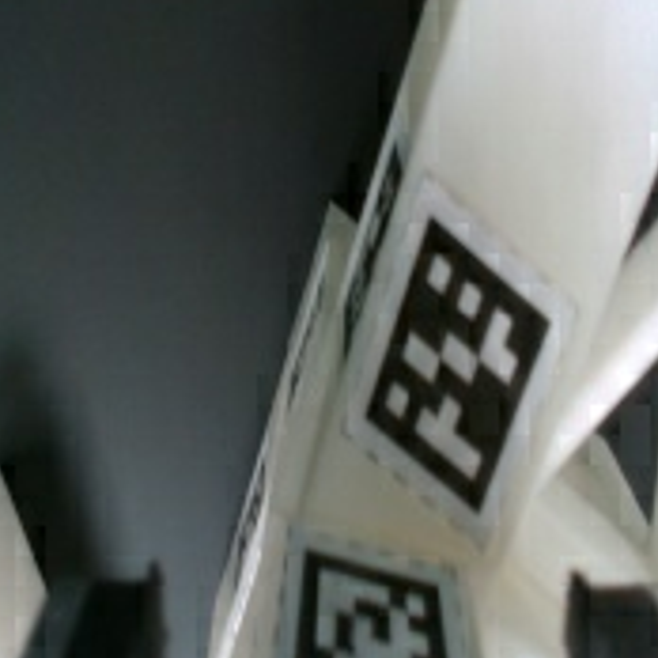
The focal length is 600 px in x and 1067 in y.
Question: distance camera the point at (625, 542)
(Unit: inches) Roughly is fine. Say it as you would aloud.
Answer: four inches

Question: So how far away from us is the point at (126, 247) in this picture in inches? Roughly is fine. Say it as you would aloud.
Answer: seven inches

Question: distance between the point at (357, 73) and the point at (126, 247) in inches? Roughly is fine. Say it as you would aloud.
Answer: three inches

Question: More than 2 inches between the camera and the point at (489, 92)? Yes or no?
Answer: yes

